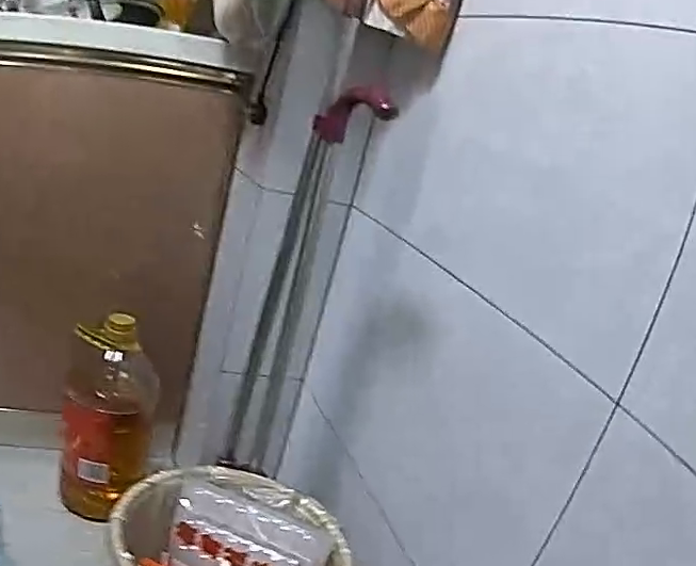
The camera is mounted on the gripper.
Please tell me the depth of the point at (x=682, y=143) as seen from the camera. (Unit: inches) Roughly is fine. Answer: 18 inches
In this picture, how far from the camera is the point at (x=359, y=161), in inches? Roughly is fine. Answer: 38 inches
Where along the depth axis is the point at (x=36, y=416), counting from the camera, in inches? Roughly is fine. Answer: 43 inches
what is distance of the point at (x=42, y=437) to the camera
(Unit: inches) Roughly is fine. Answer: 44 inches
please estimate depth for the point at (x=353, y=452)
(Unit: inches) Roughly is fine. Answer: 34 inches
Checking: how far is the point at (x=433, y=236) from my camera right now, in inches? Roughly is fine. Answer: 30 inches
the depth at the point at (x=231, y=321), in inches? Roughly is fine. Answer: 39 inches
